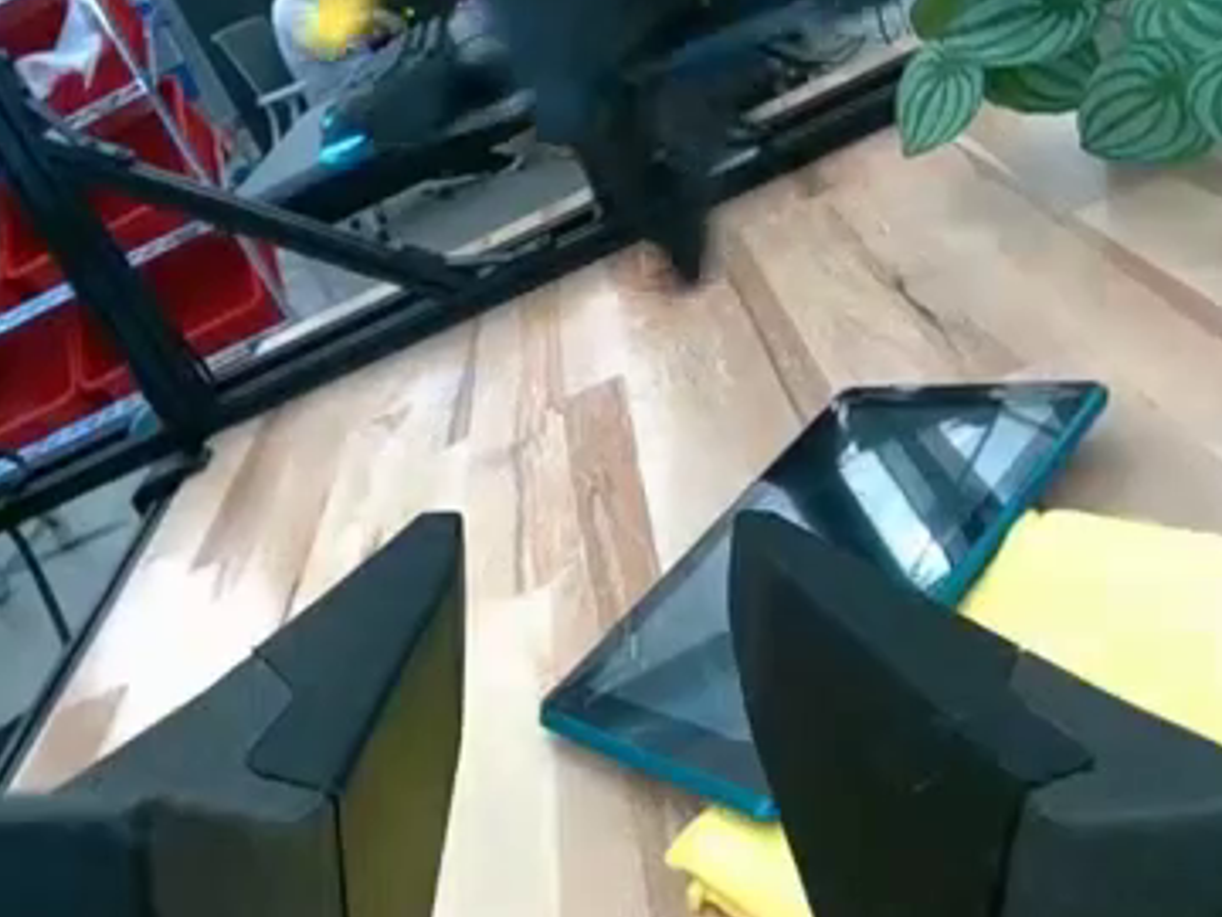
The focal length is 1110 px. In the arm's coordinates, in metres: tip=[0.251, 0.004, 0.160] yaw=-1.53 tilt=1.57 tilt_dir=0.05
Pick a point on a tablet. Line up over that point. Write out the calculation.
Tablet: pixel (921, 463)
Where the gripper would land: below the image
Gap right in the image ≈ 0.075 m
Gap up in the image ≈ 0.260 m
Image right, in the arm's axes = (cos(yaw), sin(yaw)) = (cos(-1.53), sin(-1.53)) = (0.041, -0.999)
Image up, in the arm's axes = (-sin(yaw), cos(yaw)) = (0.999, 0.041)
Move = gap right * image right + gap up * image up = 0.075 * (0.041, -0.999) + 0.260 * (0.999, 0.041) = (0.263, -0.064) m
New position = tip + move = (0.251, 0.004) + (0.263, -0.064) = (0.514, -0.060) m
Distance to move = sqrt(0.263^2 + (-0.064)^2) = 0.271 m
Lined up before moving (within 0.02 m)? 0.271 >= 0.02, so no
